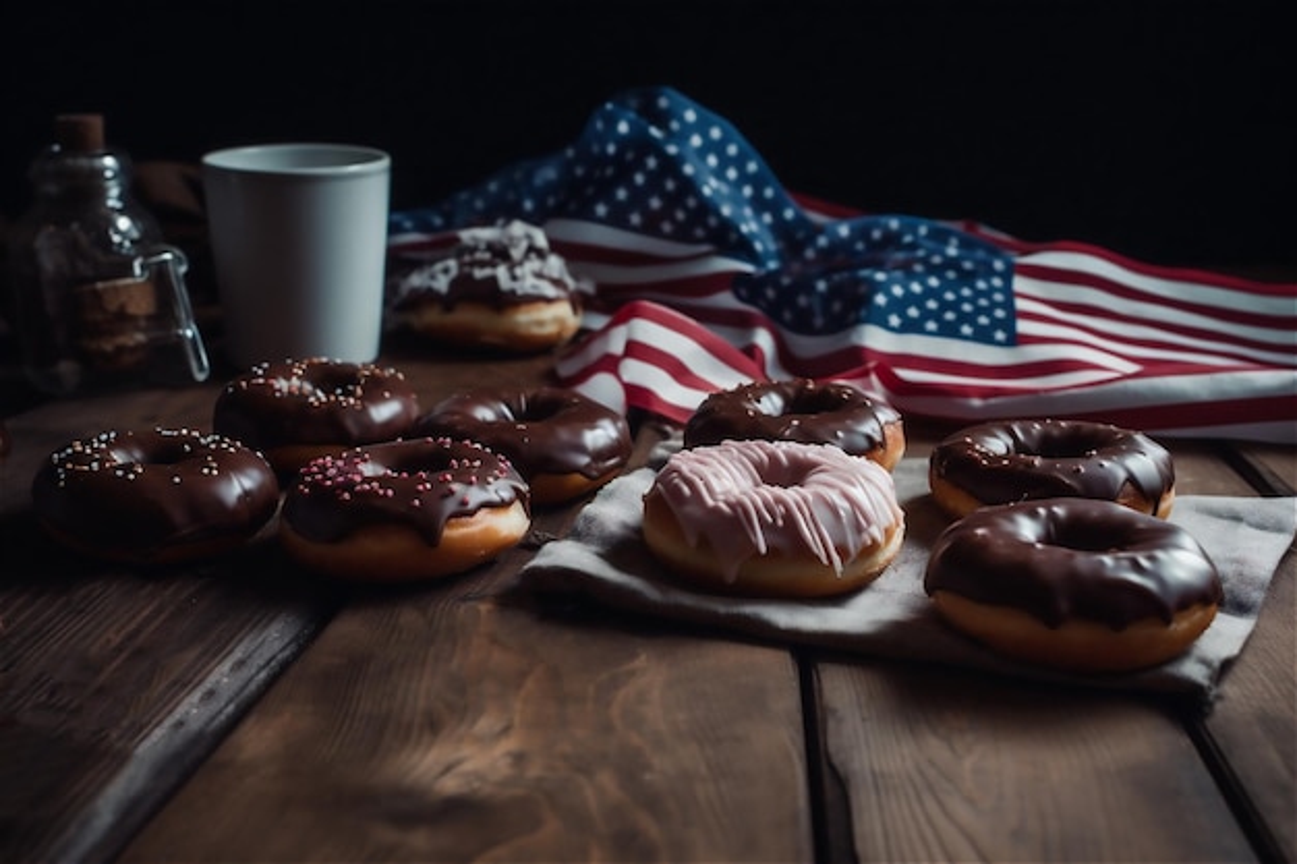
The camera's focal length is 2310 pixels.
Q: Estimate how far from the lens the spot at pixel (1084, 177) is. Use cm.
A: It's roughly 123.8 cm from the lens.
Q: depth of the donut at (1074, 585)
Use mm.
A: About 702 mm from the camera.
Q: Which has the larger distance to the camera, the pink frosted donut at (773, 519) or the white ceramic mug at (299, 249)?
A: Probably the white ceramic mug.
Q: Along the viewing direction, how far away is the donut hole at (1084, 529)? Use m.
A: Roughly 0.751 m from the viewpoint.
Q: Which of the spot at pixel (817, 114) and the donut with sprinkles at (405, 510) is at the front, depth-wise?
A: The donut with sprinkles at (405, 510) is in front.
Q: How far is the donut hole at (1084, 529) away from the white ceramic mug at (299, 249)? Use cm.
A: I get 40.8 cm.
